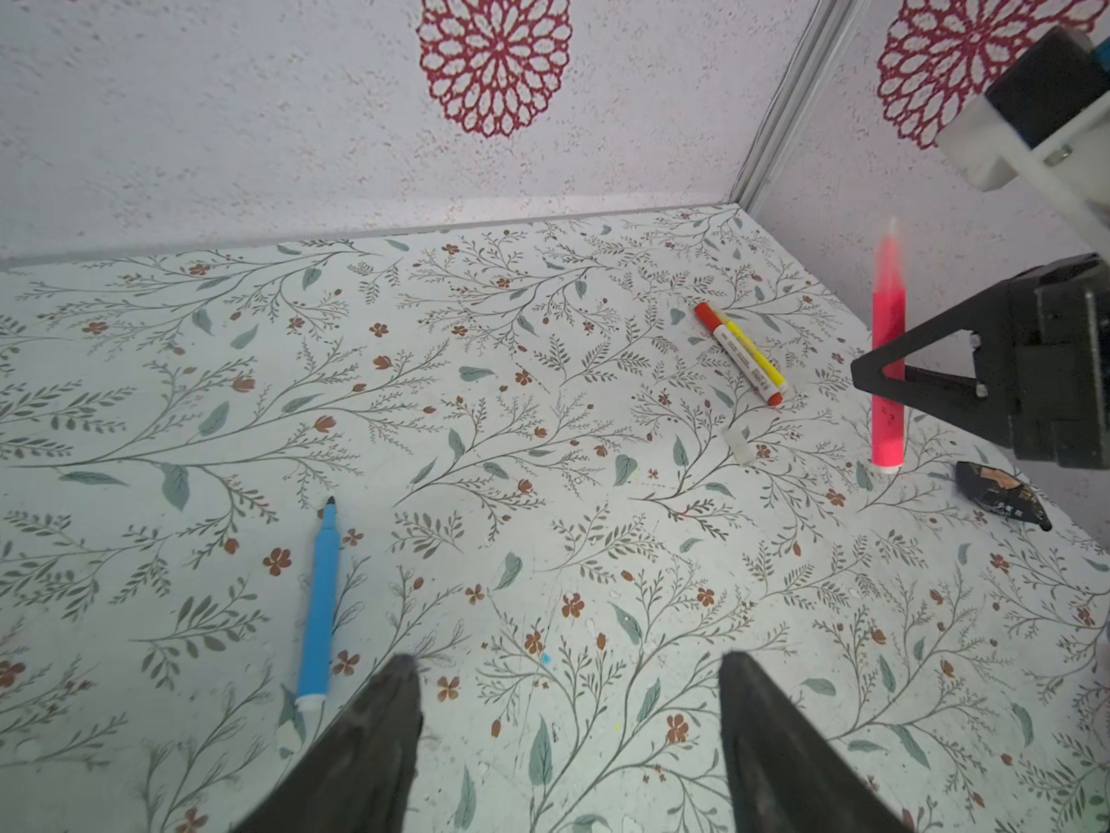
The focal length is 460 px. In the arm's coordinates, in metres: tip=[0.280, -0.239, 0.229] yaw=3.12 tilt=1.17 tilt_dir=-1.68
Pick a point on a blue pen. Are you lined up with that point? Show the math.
Blue pen: pixel (320, 606)
Where the gripper would land, going straight down: (485, 776)
Gap right in the image ≈ -0.109 m
Gap up in the image ≈ 0.078 m
Image right, in the arm's axes = (cos(yaw), sin(yaw)) = (cos(3.12), sin(3.12)) = (-1.000, 0.022)
Image up, in the arm's axes = (-sin(yaw), cos(yaw)) = (-0.022, -1.000)
Move = gap right × image right + gap up × image up = -0.109 × (-1.000, 0.022) + 0.078 × (-0.022, -1.000) = (0.107, -0.080) m
Goal = tip + move = (0.280, -0.239) + (0.107, -0.080) = (0.387, -0.319) m
Distance to move = √(0.107² + (-0.080)²) = 0.134 m
Lined up (within 0.02 m)? 0.134 ≥ 0.02, so no
